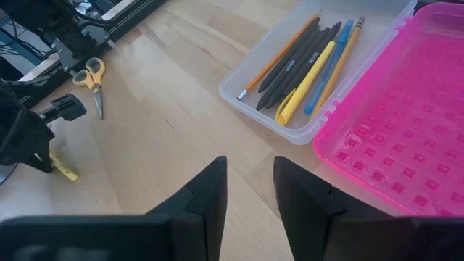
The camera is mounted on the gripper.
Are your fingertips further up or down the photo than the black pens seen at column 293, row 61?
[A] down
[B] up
[A] down
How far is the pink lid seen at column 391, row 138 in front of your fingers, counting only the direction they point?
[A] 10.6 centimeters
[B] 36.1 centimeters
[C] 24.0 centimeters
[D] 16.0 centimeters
[A] 10.6 centimeters
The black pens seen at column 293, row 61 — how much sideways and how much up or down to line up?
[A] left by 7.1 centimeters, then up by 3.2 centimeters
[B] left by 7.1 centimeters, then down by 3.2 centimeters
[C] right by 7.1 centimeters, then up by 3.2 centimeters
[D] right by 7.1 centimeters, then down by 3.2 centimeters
[C] right by 7.1 centimeters, then up by 3.2 centimeters
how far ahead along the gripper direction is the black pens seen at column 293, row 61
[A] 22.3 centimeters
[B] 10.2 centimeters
[A] 22.3 centimeters
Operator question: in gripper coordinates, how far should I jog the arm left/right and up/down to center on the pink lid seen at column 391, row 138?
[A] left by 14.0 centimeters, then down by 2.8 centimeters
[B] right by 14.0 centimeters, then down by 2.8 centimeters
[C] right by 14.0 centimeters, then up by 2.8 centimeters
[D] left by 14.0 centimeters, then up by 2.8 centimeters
[B] right by 14.0 centimeters, then down by 2.8 centimeters
